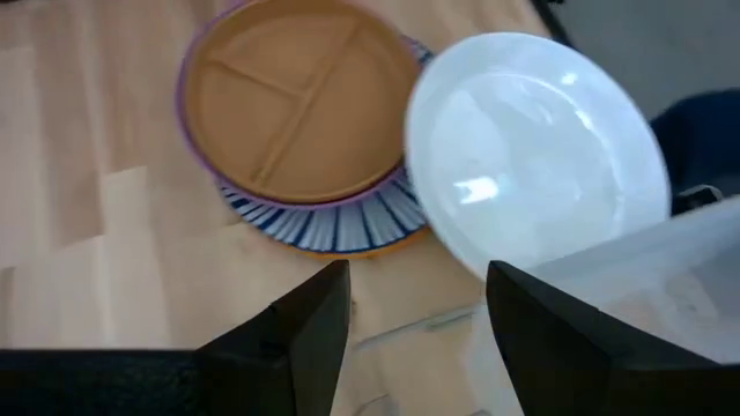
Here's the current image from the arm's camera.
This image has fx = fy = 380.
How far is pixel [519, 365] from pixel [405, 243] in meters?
about 0.225 m
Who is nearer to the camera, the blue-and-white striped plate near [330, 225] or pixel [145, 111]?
the blue-and-white striped plate near [330, 225]
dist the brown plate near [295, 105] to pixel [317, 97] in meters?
about 0.021 m
